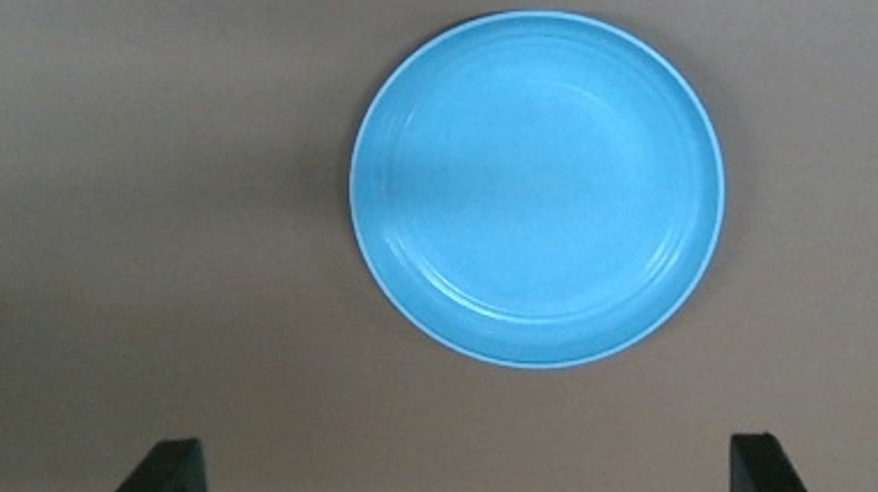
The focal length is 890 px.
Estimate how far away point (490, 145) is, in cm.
48.2
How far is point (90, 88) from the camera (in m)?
0.487
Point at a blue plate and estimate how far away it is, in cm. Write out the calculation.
Pixel: (536, 168)
Edge pixels: (350, 189), (722, 189)
Size in pixels = 722 - 350 = 372 px
Real size ≈ 19.6 cm
Distance from the camera = focal length * real size / size in pixels = 890 * 19.6 / 372 = 46.9 cm
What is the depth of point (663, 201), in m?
0.482
